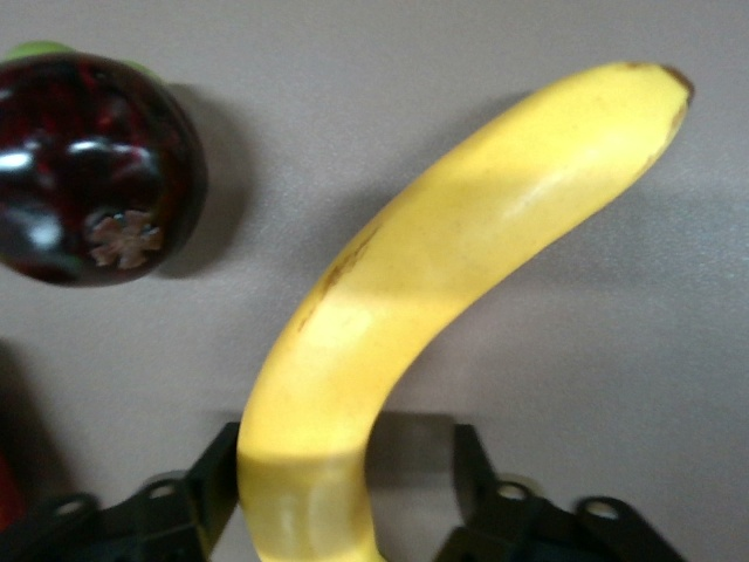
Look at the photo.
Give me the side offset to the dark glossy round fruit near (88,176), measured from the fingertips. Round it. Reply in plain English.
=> The side offset from the fingertips to the dark glossy round fruit near (88,176) works out to 2 inches left.
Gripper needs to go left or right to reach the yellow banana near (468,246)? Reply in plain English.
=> The lateral correction needed for the yellow banana near (468,246) is to the right.
